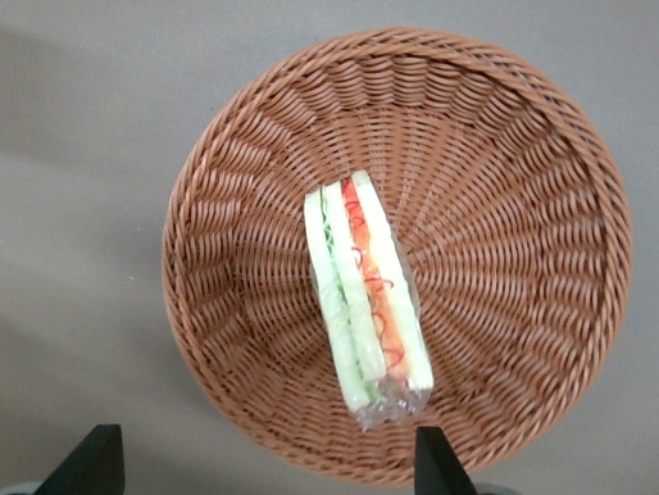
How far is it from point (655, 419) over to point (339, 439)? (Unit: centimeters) 24.6 cm
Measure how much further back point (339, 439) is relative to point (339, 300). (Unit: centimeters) 7.0 cm
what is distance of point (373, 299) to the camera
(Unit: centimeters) 27.7 cm
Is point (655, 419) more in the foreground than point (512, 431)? No
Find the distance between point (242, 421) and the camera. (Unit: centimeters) 33.0 cm
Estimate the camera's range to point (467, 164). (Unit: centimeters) 34.6 cm
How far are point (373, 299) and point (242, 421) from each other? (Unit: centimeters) 13.3 cm
